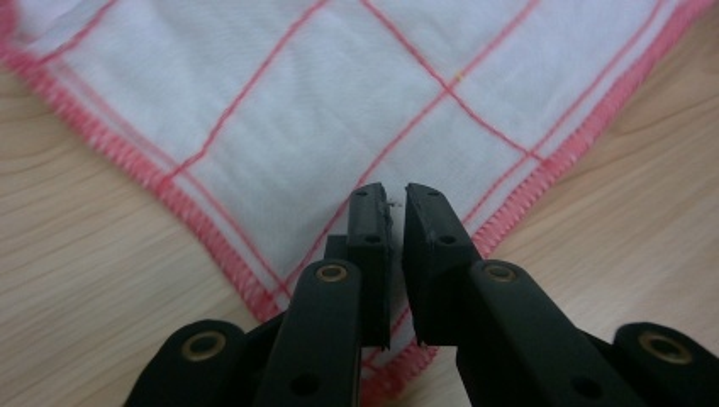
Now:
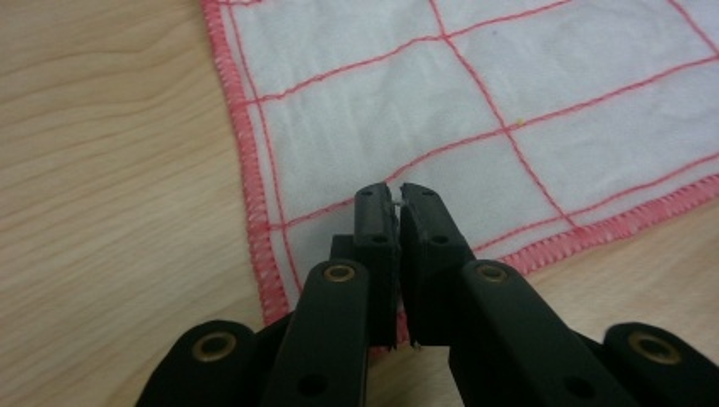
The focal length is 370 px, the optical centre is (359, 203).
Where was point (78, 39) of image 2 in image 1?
out of view
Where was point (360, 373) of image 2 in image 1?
on the gripper
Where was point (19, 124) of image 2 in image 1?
out of view
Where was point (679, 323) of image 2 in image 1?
hidden
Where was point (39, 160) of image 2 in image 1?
out of view
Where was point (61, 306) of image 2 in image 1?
out of view
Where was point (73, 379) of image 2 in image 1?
out of view
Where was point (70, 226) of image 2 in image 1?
out of view
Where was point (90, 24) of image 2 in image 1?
out of view
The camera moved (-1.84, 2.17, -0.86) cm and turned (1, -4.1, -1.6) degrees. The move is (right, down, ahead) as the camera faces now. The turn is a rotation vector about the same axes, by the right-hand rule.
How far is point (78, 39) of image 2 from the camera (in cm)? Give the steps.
Match in image 1: out of view, so can't triangulate
Depth by eye ≈ 14.5 cm
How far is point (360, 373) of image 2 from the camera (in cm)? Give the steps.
Match in image 1: it moves with the camera, so can't triangulate
Depth by eye ≈ 4.9 cm
